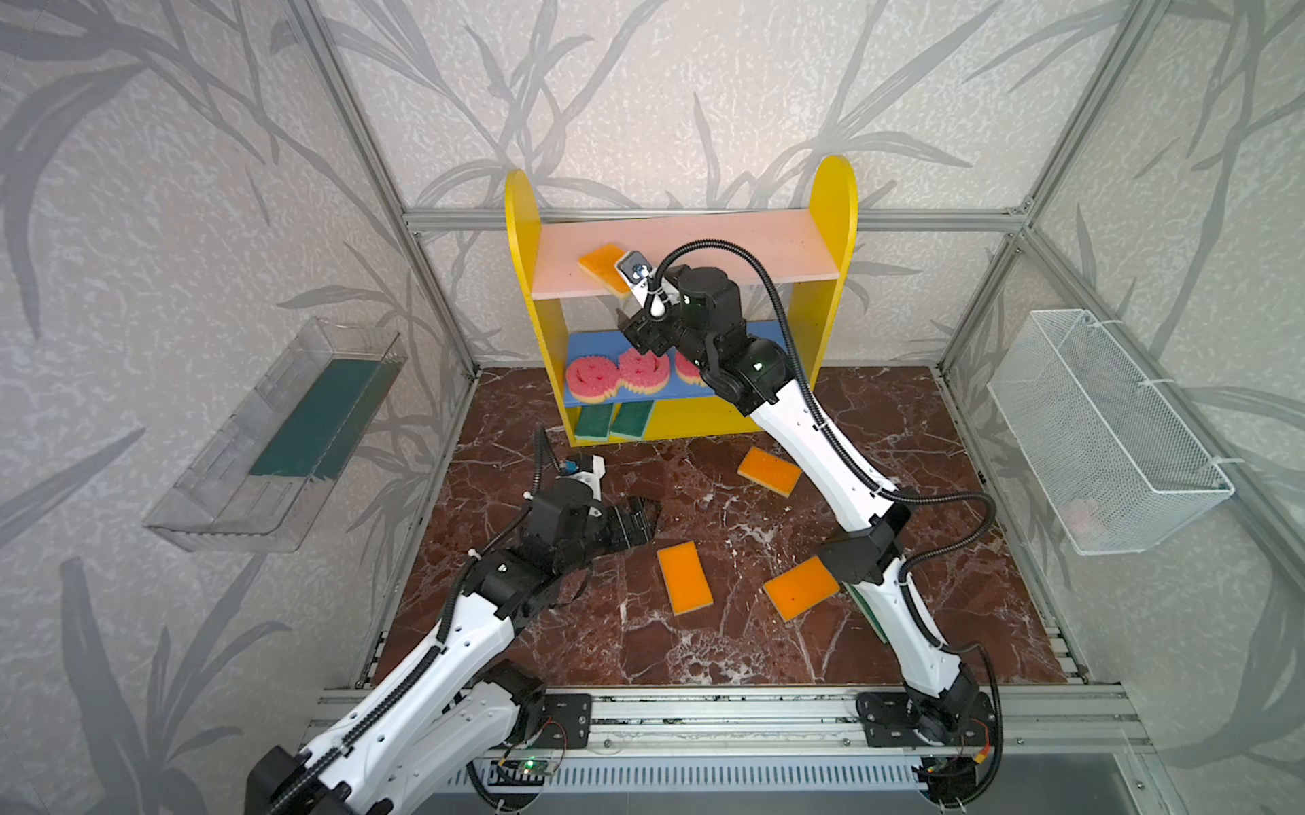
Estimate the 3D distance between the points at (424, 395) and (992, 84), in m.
1.21
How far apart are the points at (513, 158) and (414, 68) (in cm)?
18.2
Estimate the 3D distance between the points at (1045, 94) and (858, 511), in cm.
79.3
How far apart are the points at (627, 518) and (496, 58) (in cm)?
73.6
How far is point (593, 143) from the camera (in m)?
0.88
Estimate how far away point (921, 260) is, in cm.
106.6
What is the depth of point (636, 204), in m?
0.96
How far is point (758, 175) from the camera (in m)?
0.93
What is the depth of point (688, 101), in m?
0.83
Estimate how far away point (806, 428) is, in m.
0.56
